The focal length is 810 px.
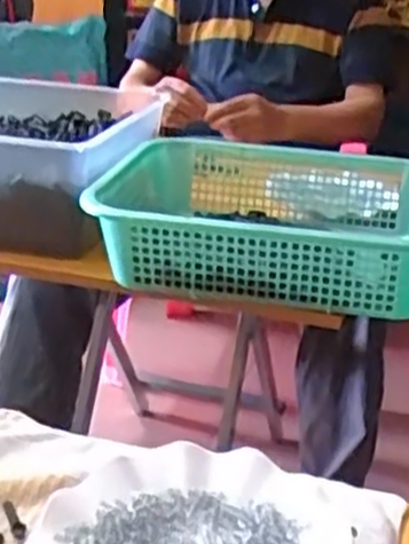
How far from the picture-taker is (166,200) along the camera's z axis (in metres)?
1.05

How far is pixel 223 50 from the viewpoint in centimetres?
154.6

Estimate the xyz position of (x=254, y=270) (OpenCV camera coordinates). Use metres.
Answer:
(0.051, -0.001, 0.815)

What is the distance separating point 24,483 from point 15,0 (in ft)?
7.66

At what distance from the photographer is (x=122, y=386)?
62.15 inches

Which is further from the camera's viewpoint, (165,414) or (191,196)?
(165,414)

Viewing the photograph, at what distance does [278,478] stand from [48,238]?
1.660 feet

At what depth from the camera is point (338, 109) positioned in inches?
59.25

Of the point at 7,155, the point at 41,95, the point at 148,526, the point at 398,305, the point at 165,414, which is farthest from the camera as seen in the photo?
the point at 165,414

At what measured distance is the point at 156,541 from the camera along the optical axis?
1.665 feet

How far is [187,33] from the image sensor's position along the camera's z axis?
5.226 feet

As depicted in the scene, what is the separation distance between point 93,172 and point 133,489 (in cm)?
45.5

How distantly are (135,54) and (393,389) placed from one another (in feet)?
2.94

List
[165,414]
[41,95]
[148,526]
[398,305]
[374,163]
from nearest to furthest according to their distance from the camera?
1. [148,526]
2. [398,305]
3. [374,163]
4. [41,95]
5. [165,414]

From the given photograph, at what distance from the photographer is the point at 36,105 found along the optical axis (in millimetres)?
1144

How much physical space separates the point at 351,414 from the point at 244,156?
1.249 feet

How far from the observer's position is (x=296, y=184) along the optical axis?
1044 mm

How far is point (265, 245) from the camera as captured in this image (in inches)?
31.21

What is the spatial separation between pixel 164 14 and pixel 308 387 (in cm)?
83.9

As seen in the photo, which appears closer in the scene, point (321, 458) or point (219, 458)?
point (219, 458)

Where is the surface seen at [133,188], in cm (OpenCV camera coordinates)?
(-8.0, -9.5, 92.4)

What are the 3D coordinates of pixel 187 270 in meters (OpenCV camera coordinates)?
(-0.017, -0.002, 0.831)

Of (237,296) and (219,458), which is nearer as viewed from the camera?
(219,458)
